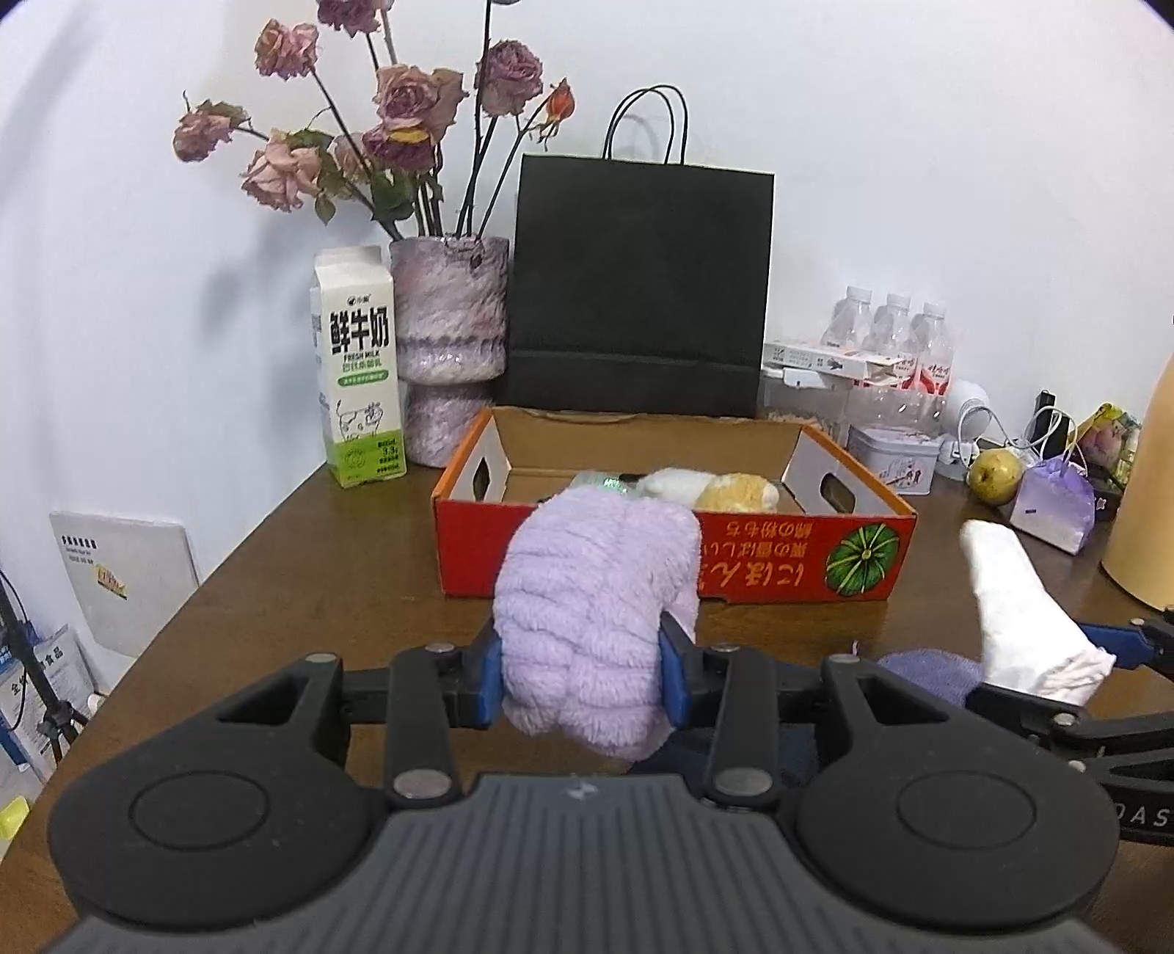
Q1. To fill a windowsill from end to end, which would you need a smaller number of, the lilac fluffy towel roll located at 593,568 or the black paper bag located at 637,289?
A1. The black paper bag

Q2. Which should you avoid if you want the larger object, the black paper bag located at 637,289 or the lilac fluffy towel roll?
A2. The lilac fluffy towel roll

